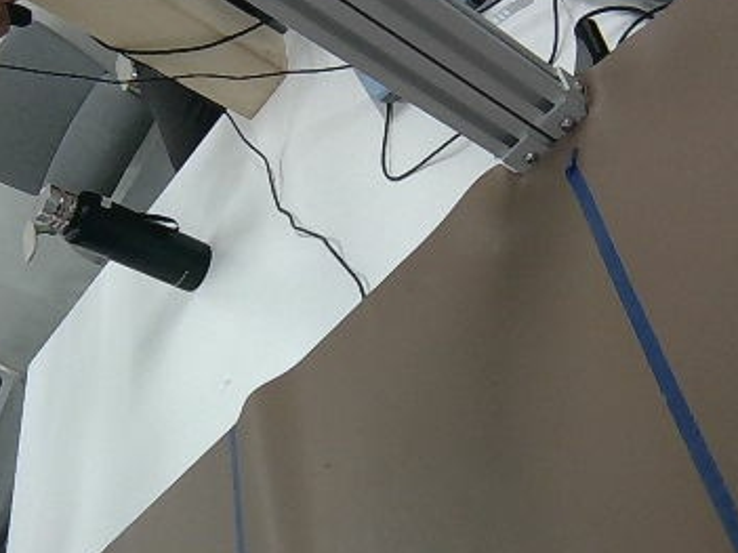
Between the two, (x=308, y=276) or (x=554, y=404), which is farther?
(x=308, y=276)

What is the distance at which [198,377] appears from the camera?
1200 millimetres

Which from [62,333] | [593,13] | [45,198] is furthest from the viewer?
[62,333]

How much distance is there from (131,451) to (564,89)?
0.86m

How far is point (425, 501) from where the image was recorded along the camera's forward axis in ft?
2.05

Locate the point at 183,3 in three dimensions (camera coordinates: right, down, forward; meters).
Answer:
(-0.236, -0.347, 1.257)

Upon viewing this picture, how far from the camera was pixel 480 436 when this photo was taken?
60.6 cm

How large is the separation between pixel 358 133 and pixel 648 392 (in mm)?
646

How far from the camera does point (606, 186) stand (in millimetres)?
601

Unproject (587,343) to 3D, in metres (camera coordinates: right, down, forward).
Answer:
(0.127, 0.039, 0.565)

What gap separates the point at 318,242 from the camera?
3.561 feet

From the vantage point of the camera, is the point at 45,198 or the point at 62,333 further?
the point at 62,333

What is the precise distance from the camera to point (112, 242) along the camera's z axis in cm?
122.7

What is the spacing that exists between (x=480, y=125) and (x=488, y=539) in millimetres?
258

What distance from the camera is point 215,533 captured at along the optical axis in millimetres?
822

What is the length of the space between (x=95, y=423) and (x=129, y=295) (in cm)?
20.6

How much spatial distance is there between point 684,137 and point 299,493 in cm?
38.2

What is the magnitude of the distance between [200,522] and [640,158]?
1.630 feet

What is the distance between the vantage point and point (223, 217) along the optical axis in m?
1.31

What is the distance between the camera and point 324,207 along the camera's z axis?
1104 millimetres

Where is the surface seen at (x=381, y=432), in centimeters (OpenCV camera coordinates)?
(0.9, 11.1, 68.7)

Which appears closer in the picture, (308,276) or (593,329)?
(593,329)

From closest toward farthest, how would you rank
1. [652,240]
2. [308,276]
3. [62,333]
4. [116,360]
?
[652,240] → [308,276] → [116,360] → [62,333]
